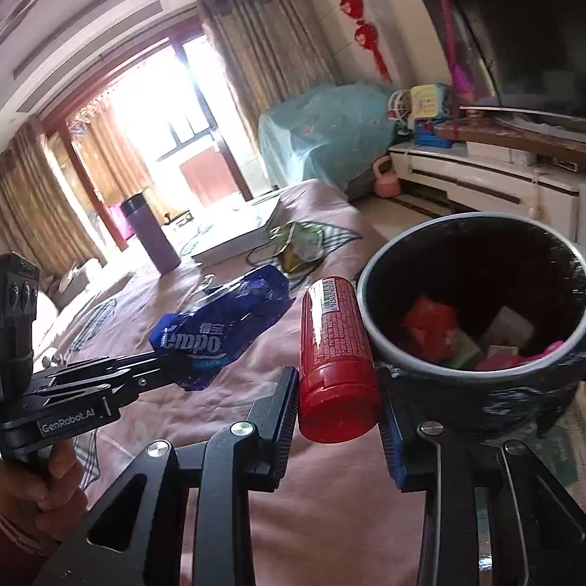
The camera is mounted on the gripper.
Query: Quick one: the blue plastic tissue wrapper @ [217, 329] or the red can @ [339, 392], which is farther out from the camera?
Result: blue plastic tissue wrapper
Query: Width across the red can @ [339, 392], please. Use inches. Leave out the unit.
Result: 1.1
